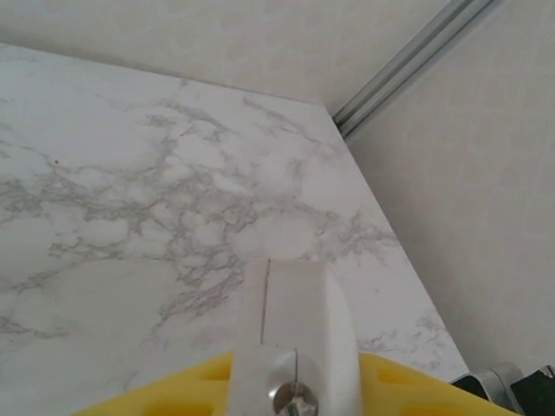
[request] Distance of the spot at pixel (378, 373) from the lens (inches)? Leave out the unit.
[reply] 3.1
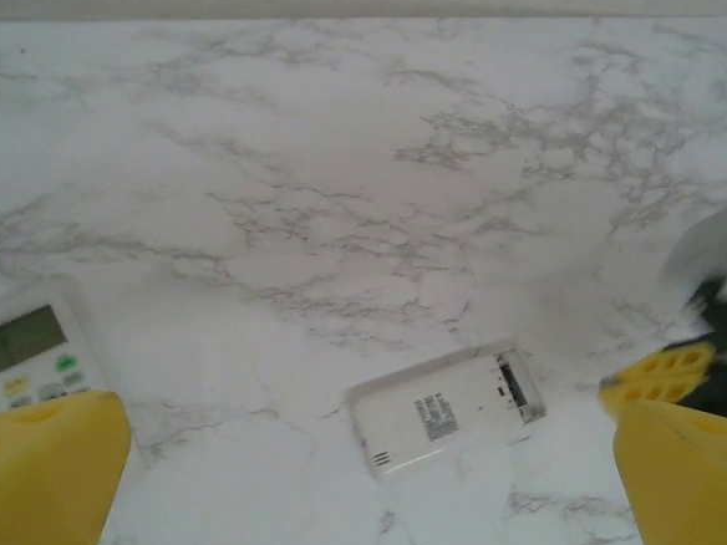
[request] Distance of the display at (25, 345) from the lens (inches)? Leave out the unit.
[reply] 10.9
